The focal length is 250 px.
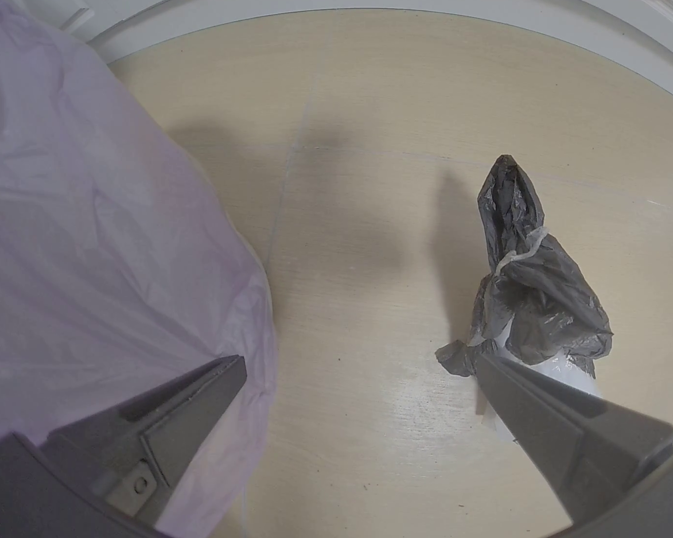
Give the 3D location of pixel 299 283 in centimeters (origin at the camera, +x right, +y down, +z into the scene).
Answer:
(-3.3, 1.3, 22.5)

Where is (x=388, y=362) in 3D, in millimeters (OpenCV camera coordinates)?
(43, 78, 204)

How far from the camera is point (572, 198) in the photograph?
0.601 feet

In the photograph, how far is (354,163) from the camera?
22.8cm

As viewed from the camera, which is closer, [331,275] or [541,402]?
[541,402]

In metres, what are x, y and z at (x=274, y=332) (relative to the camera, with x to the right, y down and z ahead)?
(-0.055, 0.057, 0.222)

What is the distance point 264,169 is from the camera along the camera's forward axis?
0.802ft

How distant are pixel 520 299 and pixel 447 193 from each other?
0.432 feet

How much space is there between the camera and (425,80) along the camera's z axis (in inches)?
8.75

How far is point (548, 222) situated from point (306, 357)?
25.6 centimetres

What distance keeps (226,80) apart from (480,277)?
1.266 feet

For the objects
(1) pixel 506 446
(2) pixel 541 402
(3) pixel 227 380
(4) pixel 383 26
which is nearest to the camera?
(2) pixel 541 402

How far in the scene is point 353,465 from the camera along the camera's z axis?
19.7cm

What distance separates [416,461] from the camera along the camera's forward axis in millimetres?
188

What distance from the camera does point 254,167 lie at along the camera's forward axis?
246 millimetres

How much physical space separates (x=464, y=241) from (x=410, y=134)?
0.118 metres

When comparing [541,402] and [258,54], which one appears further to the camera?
[258,54]

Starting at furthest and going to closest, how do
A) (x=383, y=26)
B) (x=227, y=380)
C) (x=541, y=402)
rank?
(x=383, y=26), (x=227, y=380), (x=541, y=402)

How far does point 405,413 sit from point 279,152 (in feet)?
0.898

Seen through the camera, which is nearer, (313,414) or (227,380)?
(227,380)

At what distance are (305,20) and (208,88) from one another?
17.6 cm

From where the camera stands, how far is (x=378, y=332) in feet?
0.684

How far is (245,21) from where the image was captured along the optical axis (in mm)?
285
